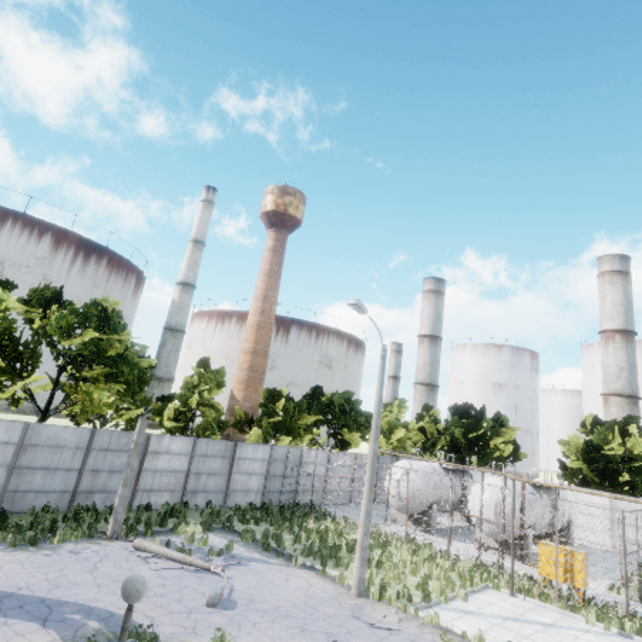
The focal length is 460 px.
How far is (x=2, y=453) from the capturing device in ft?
67.4

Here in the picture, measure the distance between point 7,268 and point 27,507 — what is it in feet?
214

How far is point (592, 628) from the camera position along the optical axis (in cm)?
1751

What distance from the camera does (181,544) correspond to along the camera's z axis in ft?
61.5

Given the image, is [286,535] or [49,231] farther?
[49,231]

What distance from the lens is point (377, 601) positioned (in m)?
17.0

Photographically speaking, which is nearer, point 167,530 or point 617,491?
point 167,530

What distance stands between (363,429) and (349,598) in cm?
2457

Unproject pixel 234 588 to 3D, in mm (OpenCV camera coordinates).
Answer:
(-2837, 8745, 16223)

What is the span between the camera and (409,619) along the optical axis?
15779 millimetres

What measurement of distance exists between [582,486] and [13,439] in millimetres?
41419

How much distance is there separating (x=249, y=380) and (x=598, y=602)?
54426 millimetres

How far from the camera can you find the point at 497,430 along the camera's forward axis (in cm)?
4285

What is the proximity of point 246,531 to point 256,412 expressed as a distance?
160 ft

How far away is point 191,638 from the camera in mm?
12493

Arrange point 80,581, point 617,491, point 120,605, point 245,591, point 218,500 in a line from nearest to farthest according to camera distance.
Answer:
point 120,605 < point 80,581 < point 245,591 < point 218,500 < point 617,491

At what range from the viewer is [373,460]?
18.1m

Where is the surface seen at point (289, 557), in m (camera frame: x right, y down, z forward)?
(-1.25, 9.67, 20.13)

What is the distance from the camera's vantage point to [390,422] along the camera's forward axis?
1807 inches

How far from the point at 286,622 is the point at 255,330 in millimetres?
58830

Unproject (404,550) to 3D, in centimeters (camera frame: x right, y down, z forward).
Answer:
(419, 1113, 2368)

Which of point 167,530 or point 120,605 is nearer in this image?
point 120,605

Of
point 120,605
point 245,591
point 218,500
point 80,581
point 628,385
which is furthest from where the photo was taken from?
point 628,385
